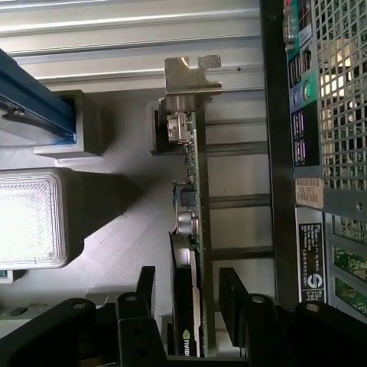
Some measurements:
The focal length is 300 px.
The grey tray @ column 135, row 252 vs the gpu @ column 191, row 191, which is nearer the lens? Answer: The gpu
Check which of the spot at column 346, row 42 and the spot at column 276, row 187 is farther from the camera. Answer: The spot at column 276, row 187
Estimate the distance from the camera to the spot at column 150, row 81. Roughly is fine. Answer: 22 centimetres
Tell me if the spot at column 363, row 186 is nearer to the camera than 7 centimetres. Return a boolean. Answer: False
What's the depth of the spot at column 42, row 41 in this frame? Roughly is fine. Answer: 22 centimetres
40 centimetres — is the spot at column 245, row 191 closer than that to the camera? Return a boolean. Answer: True
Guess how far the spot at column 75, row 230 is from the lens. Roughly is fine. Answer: 8 centimetres
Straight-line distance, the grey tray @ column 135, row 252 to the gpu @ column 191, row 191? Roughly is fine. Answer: 10 centimetres
